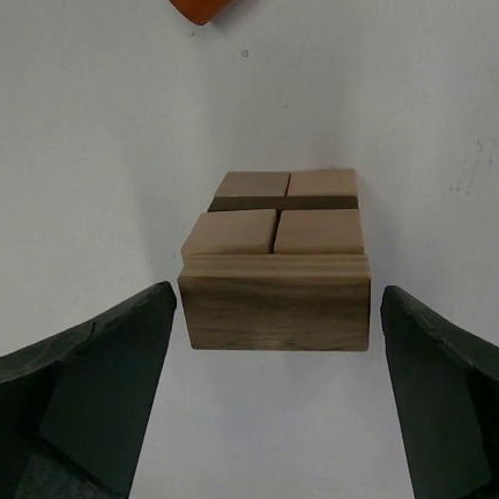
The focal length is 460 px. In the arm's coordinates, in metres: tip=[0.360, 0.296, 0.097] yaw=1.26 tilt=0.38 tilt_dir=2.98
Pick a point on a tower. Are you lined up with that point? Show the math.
Tower: pixel (274, 235)
Going straight down, the gripper lands at: (275, 293)
Error right in the picture ≈ -0.002 m
Error up in the picture ≈ 0.012 m
Picture right, in the arm's axes = (cos(yaw), sin(yaw)) = (cos(1.26), sin(1.26)) = (0.306, 0.952)
Picture up, in the arm's axes = (-sin(yaw), cos(yaw)) = (-0.952, 0.306)
Move = error right * picture right + error up * picture up = -0.002 * (0.306, 0.952) + 0.012 * (-0.952, 0.306) = (-0.012, 0.002) m
New position = tip + move = (0.360, 0.296) + (-0.012, 0.002) = (0.348, 0.298) m
Distance to move = sqrt((-0.012)^2 + 0.002^2) = 0.012 m
Lined up (within 0.02 m)? 0.012 < 0.02, so yes
